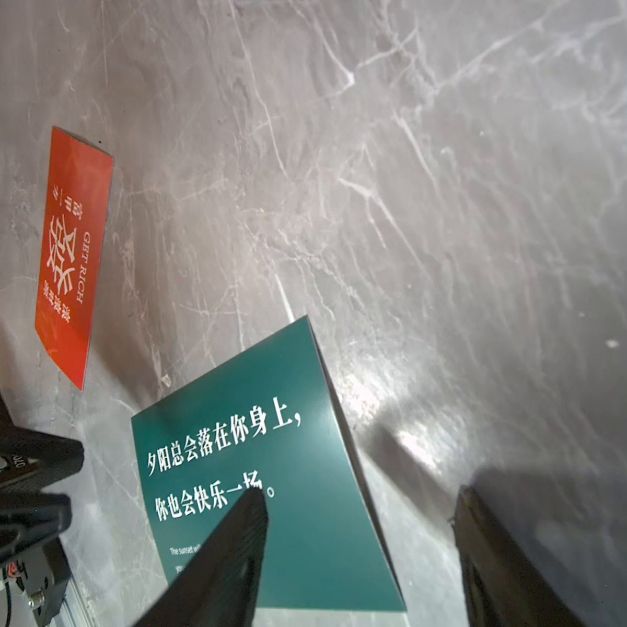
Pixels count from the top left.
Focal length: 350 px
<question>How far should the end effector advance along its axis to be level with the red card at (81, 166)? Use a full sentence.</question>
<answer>The approach-axis offset between the TCP and the red card at (81, 166) is 16.4 cm.</answer>
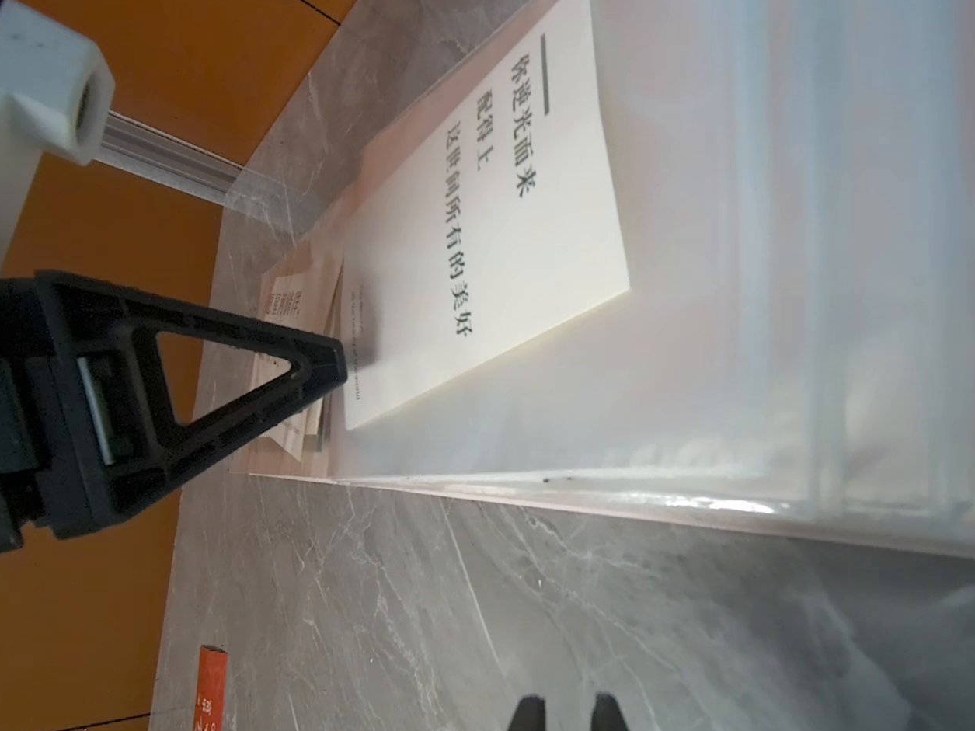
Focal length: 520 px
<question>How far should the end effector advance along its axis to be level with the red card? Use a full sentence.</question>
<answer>The approach-axis offset between the TCP and the red card is 22.8 cm.</answer>
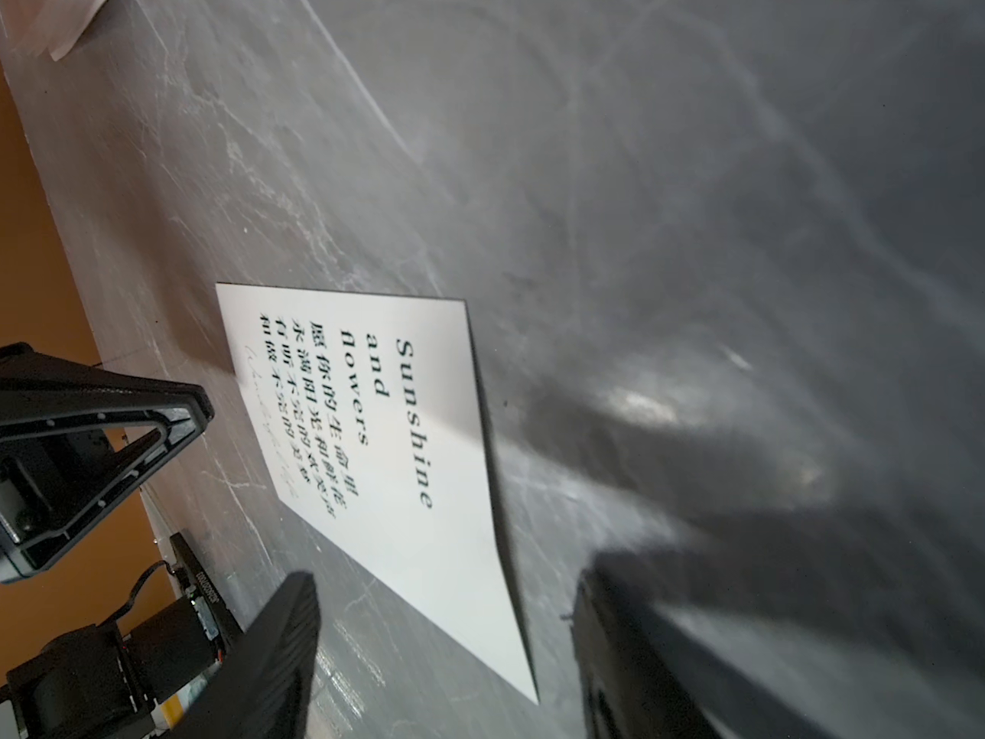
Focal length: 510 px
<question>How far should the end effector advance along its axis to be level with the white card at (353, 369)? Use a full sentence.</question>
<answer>The approach-axis offset between the TCP and the white card is 5.7 cm.</answer>
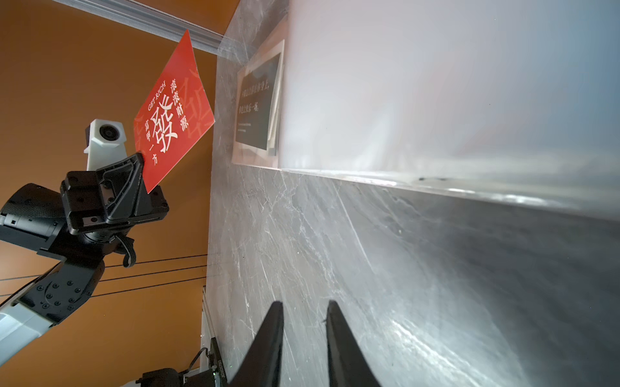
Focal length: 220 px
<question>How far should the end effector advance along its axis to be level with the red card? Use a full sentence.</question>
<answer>The approach-axis offset between the TCP and the red card is 15.8 cm.</answer>
